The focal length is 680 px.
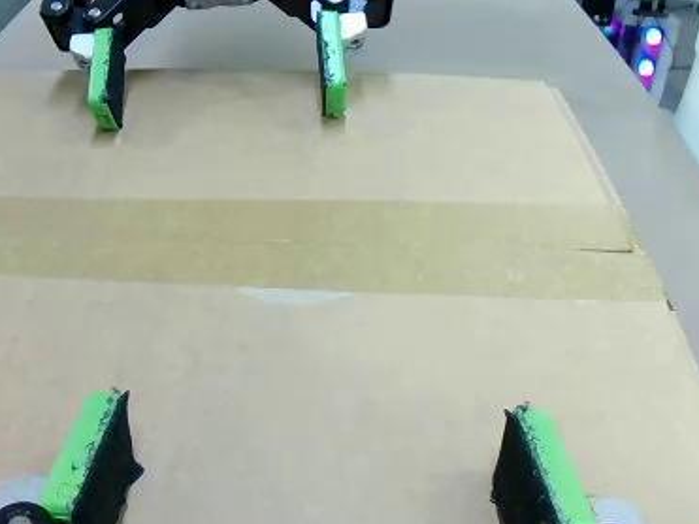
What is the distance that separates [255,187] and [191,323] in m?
0.07

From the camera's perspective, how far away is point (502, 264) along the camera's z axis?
0.21 meters

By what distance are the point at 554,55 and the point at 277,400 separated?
1.669 ft

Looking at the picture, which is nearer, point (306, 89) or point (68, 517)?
point (68, 517)

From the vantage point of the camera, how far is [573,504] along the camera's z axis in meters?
0.11

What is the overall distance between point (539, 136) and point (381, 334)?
0.415ft

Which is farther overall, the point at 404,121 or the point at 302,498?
the point at 404,121

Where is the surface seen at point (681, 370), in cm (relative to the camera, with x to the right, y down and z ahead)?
(9.5, 3.1, 17.9)

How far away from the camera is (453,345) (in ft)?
0.60

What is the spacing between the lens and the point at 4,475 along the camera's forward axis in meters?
0.14

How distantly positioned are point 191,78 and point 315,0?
6.9 centimetres

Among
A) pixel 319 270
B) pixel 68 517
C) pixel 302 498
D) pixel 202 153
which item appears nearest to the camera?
pixel 68 517

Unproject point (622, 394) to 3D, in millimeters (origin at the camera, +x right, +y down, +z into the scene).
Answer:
(74, 35, 173)

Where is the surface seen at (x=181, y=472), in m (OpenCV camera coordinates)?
(-0.038, 0.049, 0.150)

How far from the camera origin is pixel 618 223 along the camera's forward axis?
0.23 m

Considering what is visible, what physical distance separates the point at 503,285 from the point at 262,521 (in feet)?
0.33

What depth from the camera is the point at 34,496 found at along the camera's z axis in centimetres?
10.3

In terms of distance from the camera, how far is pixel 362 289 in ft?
0.65

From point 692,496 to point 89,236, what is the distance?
0.19 m

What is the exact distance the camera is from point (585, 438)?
0.16 metres

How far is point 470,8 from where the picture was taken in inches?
25.51

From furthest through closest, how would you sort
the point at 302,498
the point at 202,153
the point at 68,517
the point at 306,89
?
the point at 306,89 → the point at 202,153 → the point at 302,498 → the point at 68,517

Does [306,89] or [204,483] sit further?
[306,89]
